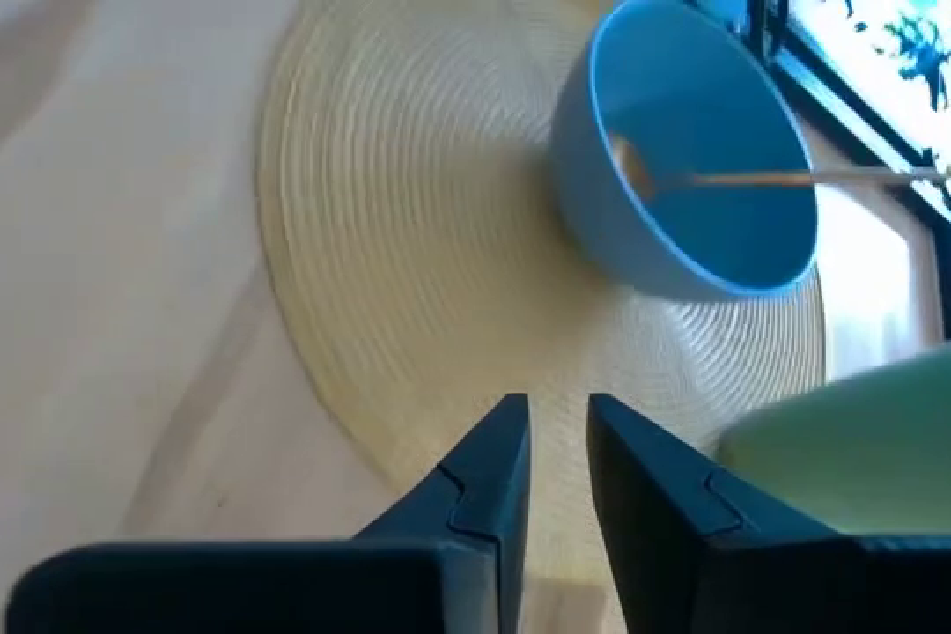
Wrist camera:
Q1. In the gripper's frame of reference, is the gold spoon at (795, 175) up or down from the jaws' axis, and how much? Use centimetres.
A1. The TCP, moving up or down in the gripper's frame to center on the gold spoon at (795, 175), needs to go 2.4 cm up.

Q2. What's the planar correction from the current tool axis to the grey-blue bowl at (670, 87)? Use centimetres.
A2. Shift 7.0 cm to the right and 6.4 cm up.

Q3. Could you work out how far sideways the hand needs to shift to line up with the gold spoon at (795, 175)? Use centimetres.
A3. From here, 12.7 cm to the right.

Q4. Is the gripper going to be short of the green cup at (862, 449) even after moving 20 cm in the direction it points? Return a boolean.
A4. False

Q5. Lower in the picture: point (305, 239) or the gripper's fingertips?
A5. In the picture, the gripper's fingertips appear lower than point (305, 239).

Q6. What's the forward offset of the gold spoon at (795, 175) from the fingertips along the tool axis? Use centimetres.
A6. About 18.8 cm.

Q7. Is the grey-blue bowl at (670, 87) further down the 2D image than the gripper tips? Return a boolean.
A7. False.

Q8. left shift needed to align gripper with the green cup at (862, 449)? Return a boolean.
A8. False

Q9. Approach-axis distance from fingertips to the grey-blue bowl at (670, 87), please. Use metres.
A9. Roughly 0.216 m ahead of the tips.

